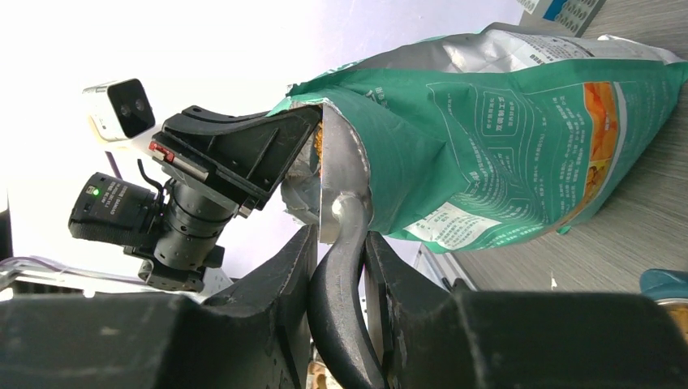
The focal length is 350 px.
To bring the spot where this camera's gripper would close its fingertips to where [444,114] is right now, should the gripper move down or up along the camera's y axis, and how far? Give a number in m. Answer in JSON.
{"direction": "up", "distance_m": 0.066}

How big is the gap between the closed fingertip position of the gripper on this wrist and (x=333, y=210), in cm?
1.1

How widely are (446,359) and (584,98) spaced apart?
0.908 feet

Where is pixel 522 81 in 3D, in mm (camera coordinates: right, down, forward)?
(123, -80, 244)

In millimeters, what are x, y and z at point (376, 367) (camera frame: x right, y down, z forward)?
(7, 42, 84)

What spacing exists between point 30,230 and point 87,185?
2.179 ft

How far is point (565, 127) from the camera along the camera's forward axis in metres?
0.242

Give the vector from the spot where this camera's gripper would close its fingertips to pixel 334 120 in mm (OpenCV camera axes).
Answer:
(-2, -52, 17)

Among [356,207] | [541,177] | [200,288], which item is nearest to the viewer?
[356,207]

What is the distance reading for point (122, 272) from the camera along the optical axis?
81.1 cm

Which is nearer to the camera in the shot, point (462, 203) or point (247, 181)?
point (462, 203)

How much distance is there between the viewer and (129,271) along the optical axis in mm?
815

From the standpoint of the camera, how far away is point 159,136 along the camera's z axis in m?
0.267

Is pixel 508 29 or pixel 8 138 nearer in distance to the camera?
pixel 508 29

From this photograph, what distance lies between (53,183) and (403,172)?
2.763 ft

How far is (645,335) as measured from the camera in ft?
0.103

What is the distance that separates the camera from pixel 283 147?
0.912ft

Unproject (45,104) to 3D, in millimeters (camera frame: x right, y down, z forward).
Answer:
(-584, -177, 675)

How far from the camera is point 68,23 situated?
63.2 centimetres

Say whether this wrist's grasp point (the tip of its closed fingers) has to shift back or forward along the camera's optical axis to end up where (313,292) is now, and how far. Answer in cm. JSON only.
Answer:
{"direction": "back", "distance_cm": 4.5}

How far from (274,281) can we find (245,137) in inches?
8.25

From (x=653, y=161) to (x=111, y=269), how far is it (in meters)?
0.984

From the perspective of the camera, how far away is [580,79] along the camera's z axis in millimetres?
253

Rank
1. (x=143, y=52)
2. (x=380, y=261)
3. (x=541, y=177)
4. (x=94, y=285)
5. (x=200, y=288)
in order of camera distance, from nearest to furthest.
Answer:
1. (x=380, y=261)
2. (x=541, y=177)
3. (x=200, y=288)
4. (x=143, y=52)
5. (x=94, y=285)

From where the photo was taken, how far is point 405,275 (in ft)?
0.304

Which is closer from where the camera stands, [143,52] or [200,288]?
[200,288]

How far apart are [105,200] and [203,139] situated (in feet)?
0.351
